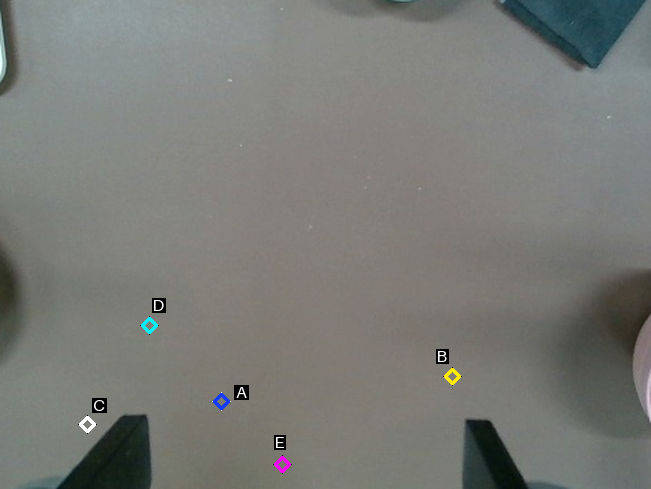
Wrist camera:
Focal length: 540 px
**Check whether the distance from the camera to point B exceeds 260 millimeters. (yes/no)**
Yes

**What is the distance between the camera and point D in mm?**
Roughly 590 millimeters

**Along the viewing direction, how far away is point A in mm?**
Roughly 609 millimeters

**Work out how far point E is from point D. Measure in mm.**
Roughly 223 millimeters

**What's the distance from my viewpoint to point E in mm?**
Roughly 626 millimeters

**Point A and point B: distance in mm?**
Roughly 259 millimeters

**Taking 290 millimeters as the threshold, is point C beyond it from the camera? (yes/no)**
Yes

